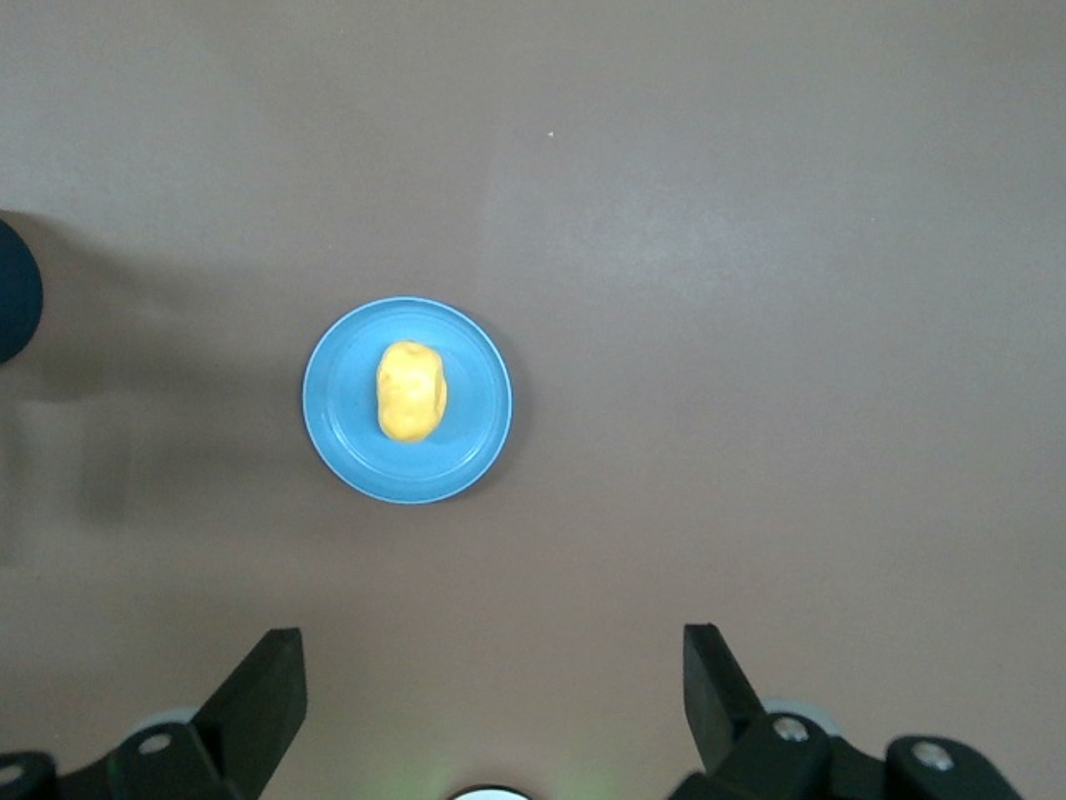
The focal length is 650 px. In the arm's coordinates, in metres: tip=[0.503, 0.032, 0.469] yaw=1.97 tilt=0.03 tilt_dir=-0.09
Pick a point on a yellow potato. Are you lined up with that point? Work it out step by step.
Yellow potato: pixel (412, 387)
Where the gripper would land: (528, 393)
Error right in the picture ~ -0.104 m
Error up in the picture ~ 0.014 m
Picture right, in the arm's axes = (cos(yaw), sin(yaw)) = (cos(1.97), sin(1.97)) = (-0.389, 0.921)
Picture up, in the arm's axes = (-sin(yaw), cos(yaw)) = (-0.921, -0.389)
Move = error right * picture right + error up * picture up = -0.104 * (-0.389, 0.921) + 0.014 * (-0.921, -0.389) = (0.028, -0.101) m
Goal = tip + move = (0.503, 0.032) + (0.028, -0.101) = (0.531, -0.069) m
Distance to move = sqrt(0.028**2 + (-0.101)**2) = 0.105 m
Lined up (within 0.02 m)? 0.105 >= 0.02, so no
